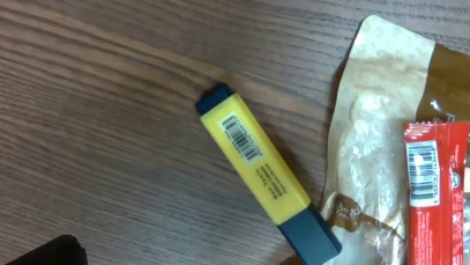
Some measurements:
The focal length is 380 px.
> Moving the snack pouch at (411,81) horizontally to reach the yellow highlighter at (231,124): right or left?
Left
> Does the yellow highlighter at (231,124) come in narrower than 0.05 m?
Yes
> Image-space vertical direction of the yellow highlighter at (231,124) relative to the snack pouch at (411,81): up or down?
Down
